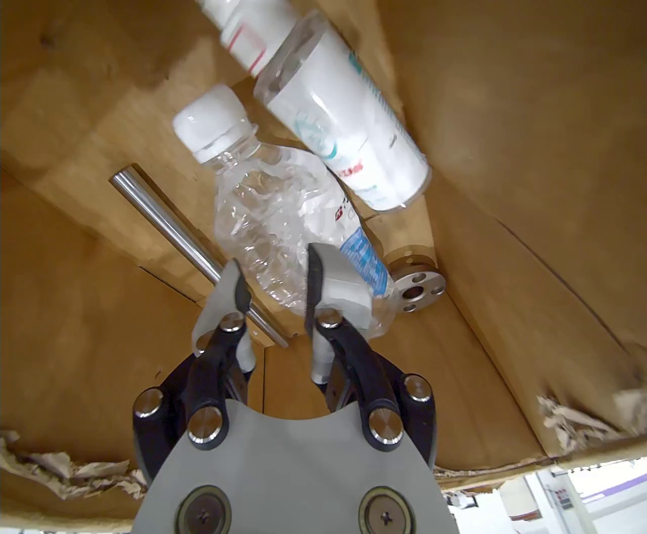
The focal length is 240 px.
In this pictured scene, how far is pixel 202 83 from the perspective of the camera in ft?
0.383

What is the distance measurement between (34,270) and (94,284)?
3.4 cm

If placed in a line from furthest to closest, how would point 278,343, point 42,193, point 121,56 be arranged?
point 278,343 > point 42,193 > point 121,56

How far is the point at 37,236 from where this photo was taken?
14.1 cm

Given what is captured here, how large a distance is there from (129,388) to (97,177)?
13.4 centimetres

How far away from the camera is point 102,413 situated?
0.441 feet

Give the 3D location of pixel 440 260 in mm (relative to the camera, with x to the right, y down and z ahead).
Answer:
(115, 2, 209)

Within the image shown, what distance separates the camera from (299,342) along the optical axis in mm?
287

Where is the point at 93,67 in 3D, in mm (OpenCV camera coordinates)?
(-100, -90, 106)

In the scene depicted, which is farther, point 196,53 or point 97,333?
point 97,333

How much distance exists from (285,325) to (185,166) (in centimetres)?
18.7

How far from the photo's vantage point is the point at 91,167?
0.140 m

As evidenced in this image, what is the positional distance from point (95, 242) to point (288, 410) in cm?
22.3

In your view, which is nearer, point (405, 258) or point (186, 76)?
point (186, 76)

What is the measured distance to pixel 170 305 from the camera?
0.683 feet

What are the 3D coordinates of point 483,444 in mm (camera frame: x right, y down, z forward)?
(126, 133, 159)

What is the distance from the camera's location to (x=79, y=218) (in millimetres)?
162

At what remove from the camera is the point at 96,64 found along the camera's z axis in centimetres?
10.5

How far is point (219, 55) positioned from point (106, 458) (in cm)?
21.7

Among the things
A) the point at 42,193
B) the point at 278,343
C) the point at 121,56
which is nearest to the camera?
the point at 121,56

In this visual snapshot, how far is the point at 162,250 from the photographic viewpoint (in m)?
0.188

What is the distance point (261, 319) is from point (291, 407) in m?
0.095

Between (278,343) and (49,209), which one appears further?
(278,343)
